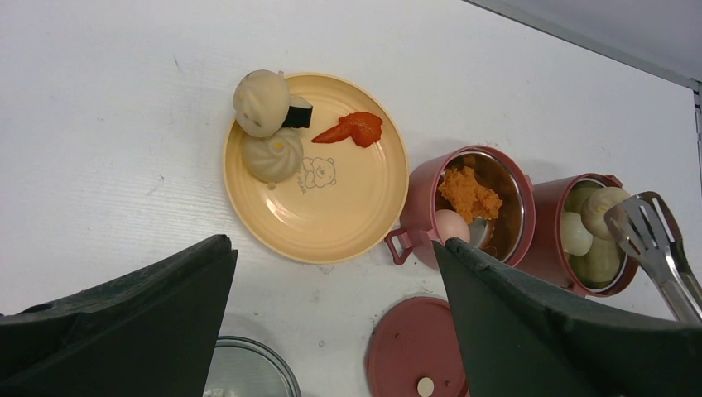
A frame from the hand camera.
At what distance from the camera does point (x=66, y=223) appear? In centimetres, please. 30.5
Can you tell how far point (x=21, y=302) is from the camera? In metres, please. 0.289
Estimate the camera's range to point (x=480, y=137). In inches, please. 19.2
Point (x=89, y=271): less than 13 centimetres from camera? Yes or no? No
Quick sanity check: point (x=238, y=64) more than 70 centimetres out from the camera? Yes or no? No
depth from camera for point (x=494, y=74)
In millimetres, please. 509
